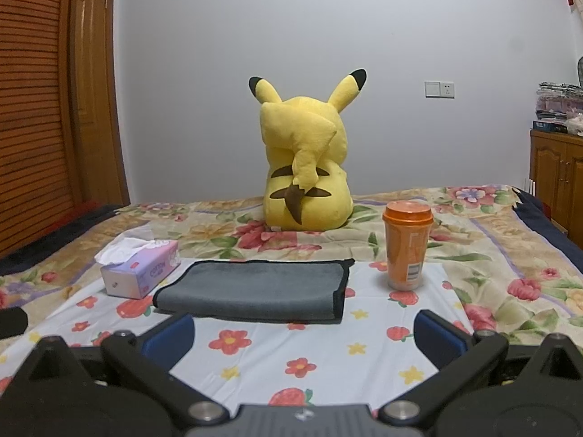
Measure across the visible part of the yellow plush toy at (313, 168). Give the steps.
Physical size ≈ 35.5 cm
Endpoints: (309, 97), (318, 230)
Size in pixels = √((318 − 309)² + (230 − 97)²) = 133 px
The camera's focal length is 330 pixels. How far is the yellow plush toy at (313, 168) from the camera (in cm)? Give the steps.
Depth = focal length × physical size / size in pixels = 330 × 35.5 / 133 = 88.1 cm
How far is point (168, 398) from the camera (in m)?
0.058
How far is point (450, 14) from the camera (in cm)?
142.4
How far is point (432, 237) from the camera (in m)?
0.770
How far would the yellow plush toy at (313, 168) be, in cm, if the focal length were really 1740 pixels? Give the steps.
Depth = focal length × physical size / size in pixels = 1740 × 35.5 / 133 = 464.4 cm
